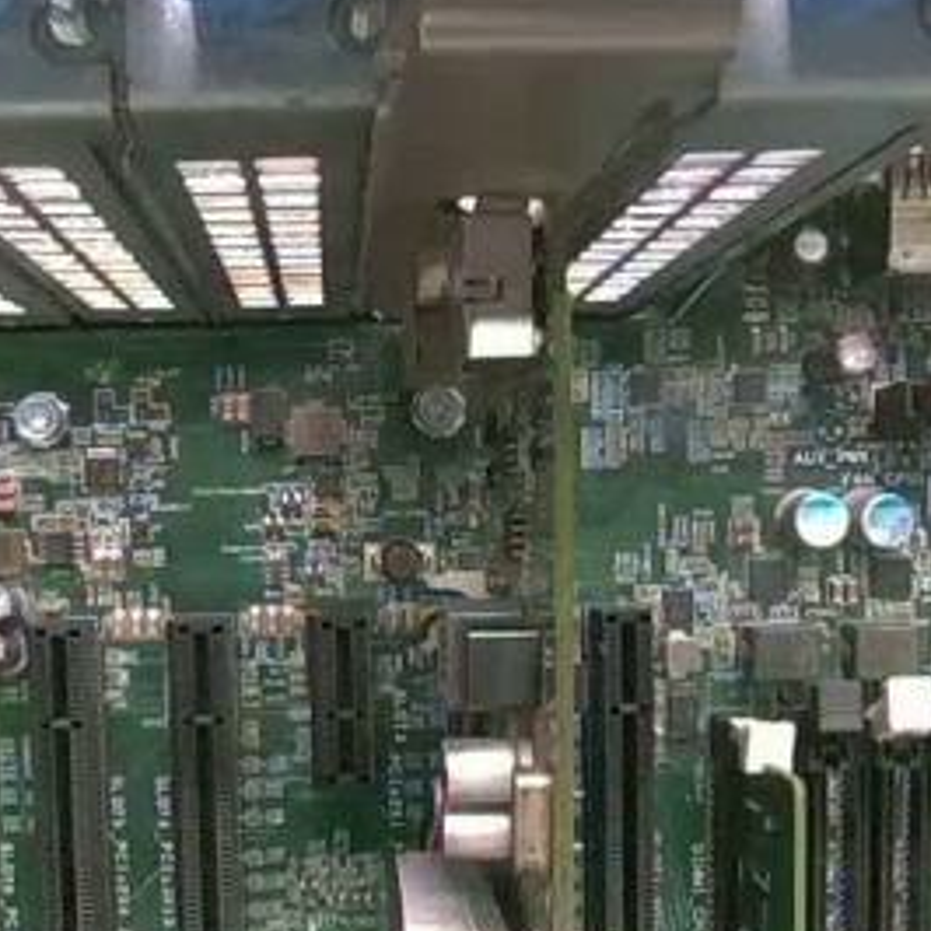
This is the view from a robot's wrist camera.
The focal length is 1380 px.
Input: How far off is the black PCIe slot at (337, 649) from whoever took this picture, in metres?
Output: 0.200 m
